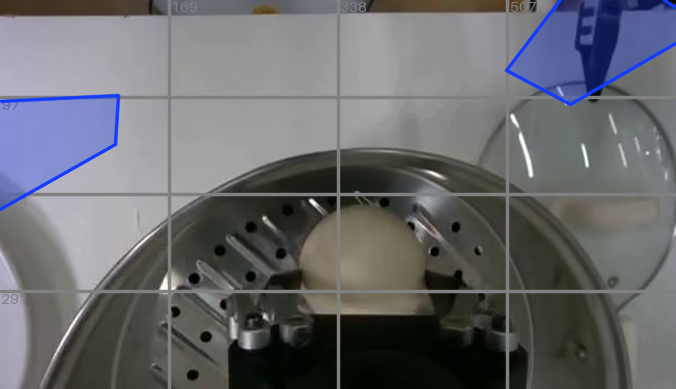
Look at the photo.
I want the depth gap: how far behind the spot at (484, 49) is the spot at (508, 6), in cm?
72.8 centimetres

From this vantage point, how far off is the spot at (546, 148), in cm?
42.6 centimetres

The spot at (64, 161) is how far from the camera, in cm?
34.0 centimetres

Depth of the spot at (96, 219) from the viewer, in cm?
34.7 centimetres

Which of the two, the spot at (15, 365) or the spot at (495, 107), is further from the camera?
the spot at (495, 107)

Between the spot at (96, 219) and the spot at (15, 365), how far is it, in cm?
13.1 centimetres

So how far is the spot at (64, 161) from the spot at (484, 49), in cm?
43.7 centimetres

